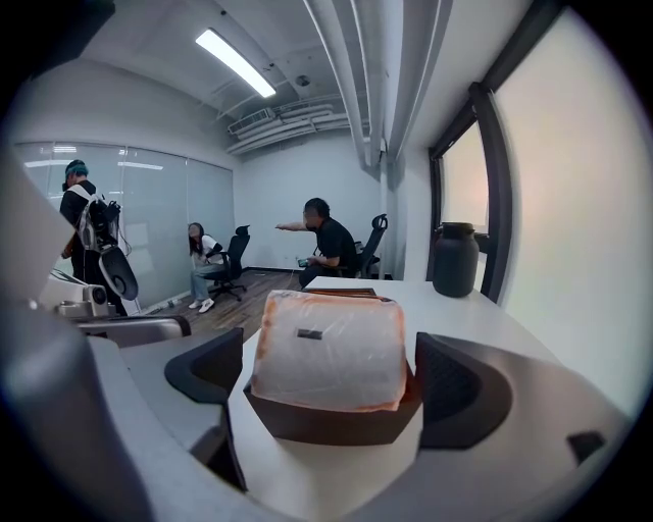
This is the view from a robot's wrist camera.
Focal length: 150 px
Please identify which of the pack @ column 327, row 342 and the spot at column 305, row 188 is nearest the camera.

the pack @ column 327, row 342

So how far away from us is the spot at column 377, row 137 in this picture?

4.6 feet

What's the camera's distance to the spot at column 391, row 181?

7.4 feet

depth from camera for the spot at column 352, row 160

8.0 feet

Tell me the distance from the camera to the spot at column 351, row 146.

7.8 feet

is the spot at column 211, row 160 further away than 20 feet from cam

no

